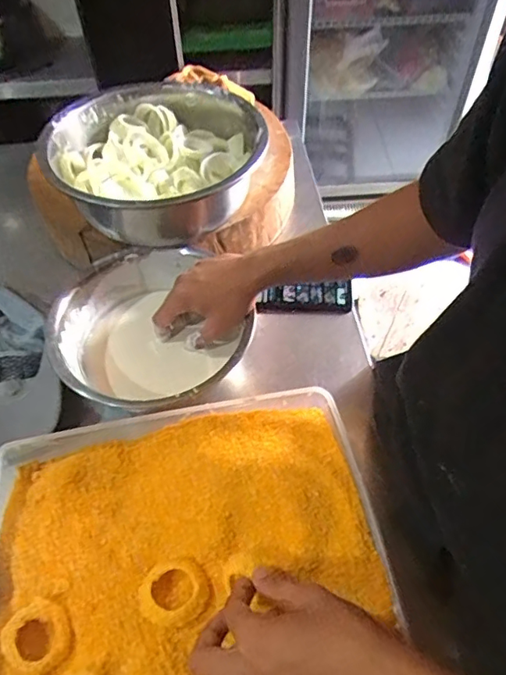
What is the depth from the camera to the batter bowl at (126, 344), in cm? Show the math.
Opposite edges: (47, 327), (255, 327)
Actual size across the view ~ 25.2 cm
Apparent size = 255 - 47 = 208 px
Focal length ~ 530 px
Depth = focal length * actual size / apparent size = 530 * 25.2 / 208 = 64.2 cm
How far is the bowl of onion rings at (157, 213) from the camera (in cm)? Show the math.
Opposite edges: (35, 152), (266, 152)
Actual size across the view ~ 30.2 cm
Apparent size = 266 - 35 = 231 px
Depth = focal length * actual size / apparent size = 530 * 30.2 / 231 = 69.3 cm
